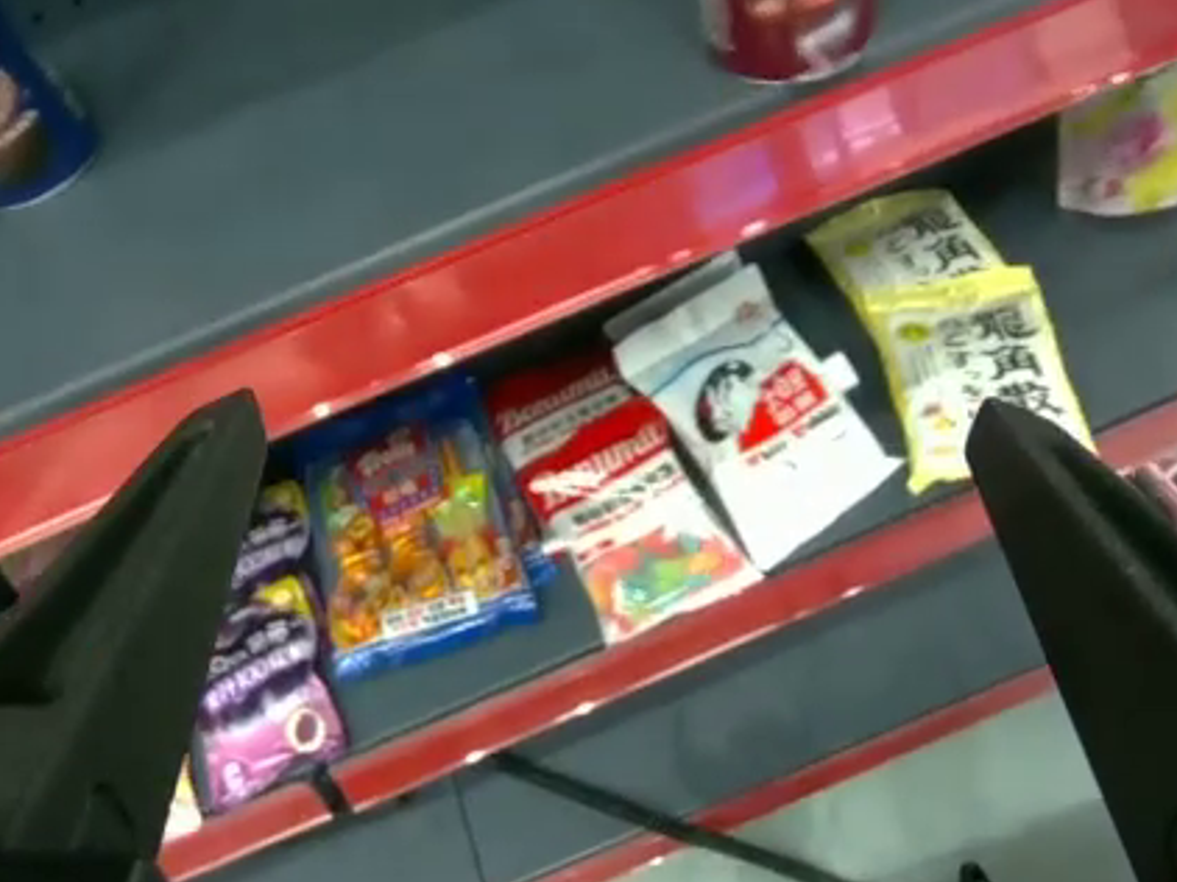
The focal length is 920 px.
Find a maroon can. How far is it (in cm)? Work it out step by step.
Pixel: (787, 1)
Edge pixels: (704, 16), (871, 16)
Size in the image = 871 - 704 = 167 px
True size ≈ 6.0 cm
Distance = focal length · true size / size in the image = 920 · 6.0 / 167 = 33.1 cm
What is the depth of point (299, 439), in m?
0.801
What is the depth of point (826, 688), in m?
1.024
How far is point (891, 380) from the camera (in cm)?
73.3
